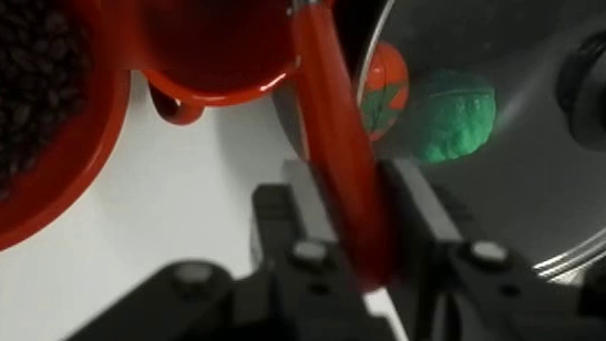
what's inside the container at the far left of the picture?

dark brown beans

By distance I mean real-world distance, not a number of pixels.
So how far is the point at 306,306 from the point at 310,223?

3.3 centimeters

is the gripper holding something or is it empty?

it's holding something by its long red handle.

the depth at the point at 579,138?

36.9 centimeters

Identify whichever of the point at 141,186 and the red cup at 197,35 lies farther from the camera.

The point at 141,186

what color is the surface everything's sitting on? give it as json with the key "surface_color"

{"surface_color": "white"}

